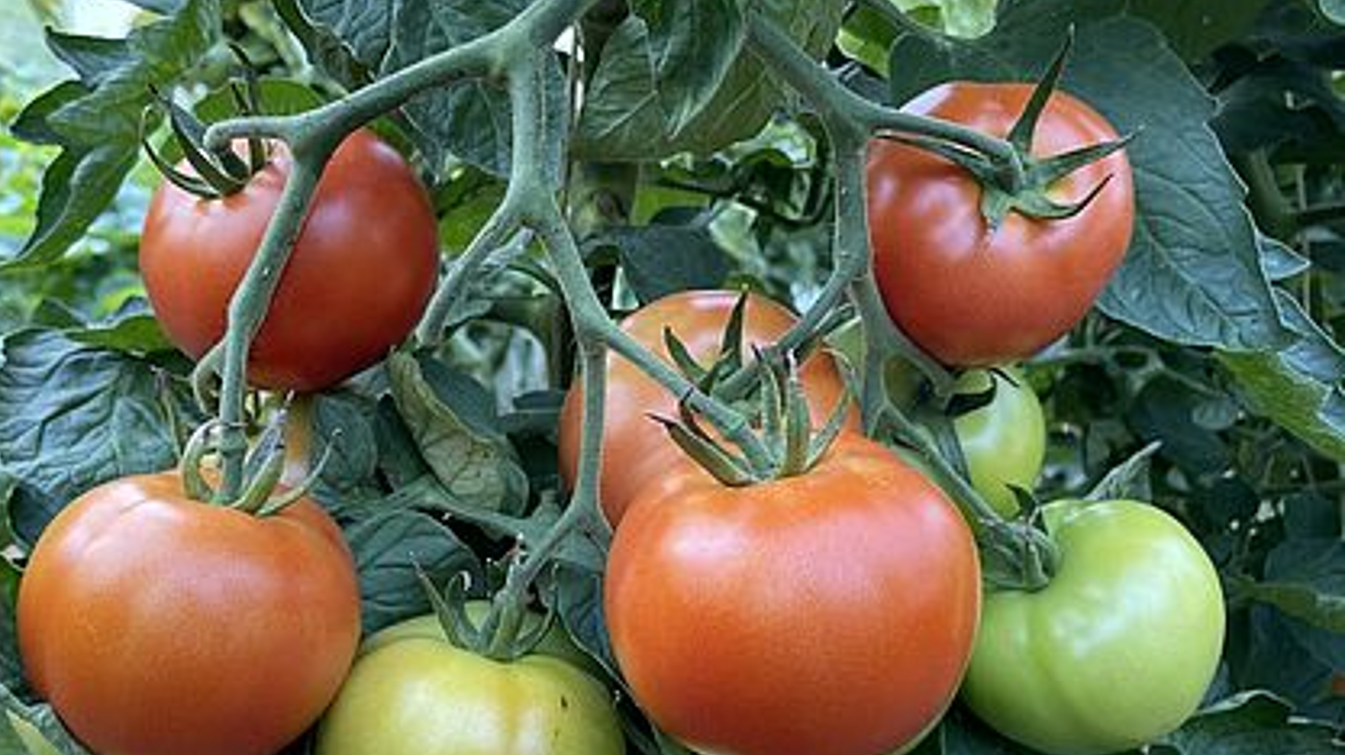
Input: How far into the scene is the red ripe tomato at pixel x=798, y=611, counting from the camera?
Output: 547mm, roughly.
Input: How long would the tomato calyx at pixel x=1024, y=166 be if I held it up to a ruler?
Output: Approximately 53mm.
